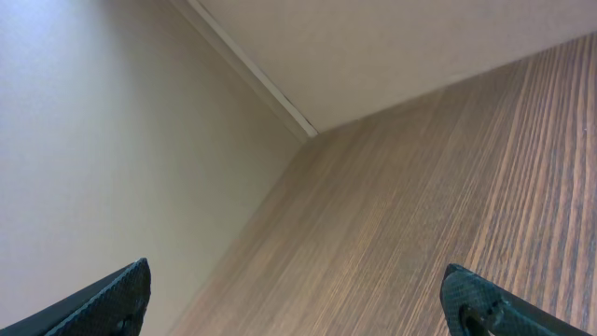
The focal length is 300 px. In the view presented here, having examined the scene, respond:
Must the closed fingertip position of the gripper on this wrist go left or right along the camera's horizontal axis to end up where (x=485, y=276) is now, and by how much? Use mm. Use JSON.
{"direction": "right", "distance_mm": 152}

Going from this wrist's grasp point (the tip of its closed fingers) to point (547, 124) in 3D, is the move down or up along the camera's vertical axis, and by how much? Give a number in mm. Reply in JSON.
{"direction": "up", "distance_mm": 77}

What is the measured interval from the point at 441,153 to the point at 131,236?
54.5 centimetres

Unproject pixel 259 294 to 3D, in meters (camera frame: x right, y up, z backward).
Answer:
(-0.054, -0.193, -0.457)

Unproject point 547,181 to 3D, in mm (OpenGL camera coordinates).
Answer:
(217, -12, -258)

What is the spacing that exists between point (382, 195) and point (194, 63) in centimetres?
50.8

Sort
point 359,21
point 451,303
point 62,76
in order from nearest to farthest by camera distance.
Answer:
point 451,303 → point 359,21 → point 62,76

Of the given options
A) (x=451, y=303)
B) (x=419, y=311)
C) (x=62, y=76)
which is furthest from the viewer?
(x=62, y=76)

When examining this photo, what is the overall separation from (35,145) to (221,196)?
0.334m

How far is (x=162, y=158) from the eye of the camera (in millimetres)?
611

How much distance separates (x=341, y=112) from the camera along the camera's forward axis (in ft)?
2.261

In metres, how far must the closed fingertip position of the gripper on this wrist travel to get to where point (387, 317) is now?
0.226

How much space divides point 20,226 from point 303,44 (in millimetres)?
582

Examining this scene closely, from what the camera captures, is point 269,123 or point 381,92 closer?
point 381,92

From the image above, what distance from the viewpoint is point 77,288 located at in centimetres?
50.9

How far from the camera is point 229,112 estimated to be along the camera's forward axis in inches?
27.64

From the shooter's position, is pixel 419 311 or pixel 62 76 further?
pixel 62 76

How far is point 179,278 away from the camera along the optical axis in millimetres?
597

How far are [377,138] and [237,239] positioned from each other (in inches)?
14.53

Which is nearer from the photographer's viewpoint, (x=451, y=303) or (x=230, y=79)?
(x=451, y=303)

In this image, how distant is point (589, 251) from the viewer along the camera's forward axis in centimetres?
20.3

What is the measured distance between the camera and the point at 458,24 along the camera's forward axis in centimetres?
42.0

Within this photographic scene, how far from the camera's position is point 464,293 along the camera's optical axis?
82mm

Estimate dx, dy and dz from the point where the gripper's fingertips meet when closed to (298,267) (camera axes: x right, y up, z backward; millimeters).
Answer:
(5, -110, -341)

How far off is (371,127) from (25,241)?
62.5 cm

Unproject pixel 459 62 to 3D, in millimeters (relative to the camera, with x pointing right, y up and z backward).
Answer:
(249, 160, -456)

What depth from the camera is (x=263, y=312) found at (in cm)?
41.9
